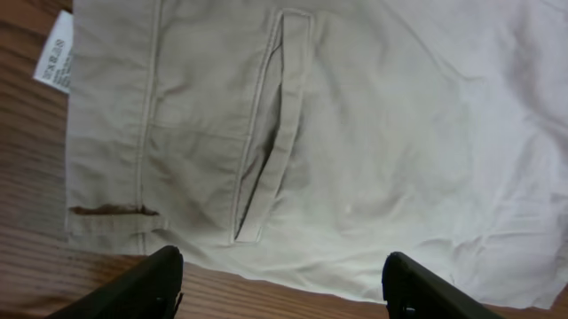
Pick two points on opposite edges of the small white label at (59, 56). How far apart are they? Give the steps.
Physical size ≈ 3.5 cm
Edge pixels: (50, 85), (72, 20)
Size in the image = √((72 − 50)² + (85 − 20)²) = 69 px
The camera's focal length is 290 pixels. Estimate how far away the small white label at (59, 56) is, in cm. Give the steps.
Depth = focal length × physical size ÷ size in the image = 290 × 3.5 ÷ 69 = 14.7 cm
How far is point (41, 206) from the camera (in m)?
0.169
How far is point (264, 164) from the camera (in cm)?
19.3
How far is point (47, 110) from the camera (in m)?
0.151
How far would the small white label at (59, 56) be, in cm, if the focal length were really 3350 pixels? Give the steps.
Depth = focal length × physical size ÷ size in the image = 3350 × 3.5 ÷ 69 = 169.9 cm
